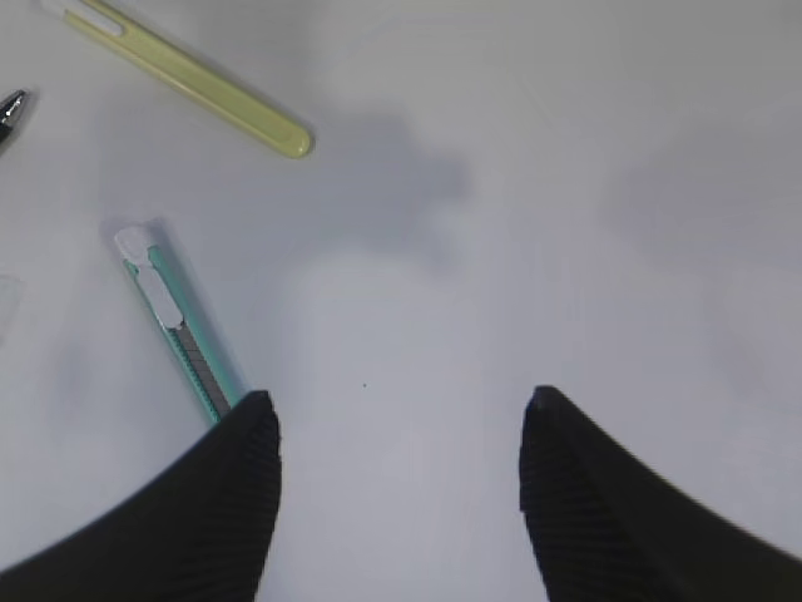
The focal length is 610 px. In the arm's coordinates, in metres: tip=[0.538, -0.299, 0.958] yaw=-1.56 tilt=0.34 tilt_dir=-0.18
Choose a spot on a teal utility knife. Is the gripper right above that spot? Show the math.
Teal utility knife: at (143, 257)
Where the gripper would land: (366, 298)
Error right in the picture ≈ -0.098 m
Error up in the picture ≈ 0.020 m
Picture right, in the arm's axes = (cos(yaw), sin(yaw)) = (cos(-1.56), sin(-1.56)) = (0.011, -1.000)
Picture up, in the arm's axes = (-sin(yaw), cos(yaw)) = (1.000, 0.011)
Move = error right × picture right + error up × picture up = -0.098 × (0.011, -1.000) + 0.020 × (1.000, 0.011) = (0.019, 0.098) m
Goal = tip + move = (0.538, -0.299) + (0.019, 0.098) = (0.557, -0.201) m
Length of the move = √(0.019² + 0.098²) = 0.100 m
Lined up (within 0.02 m)? 0.100 ≥ 0.02, so no
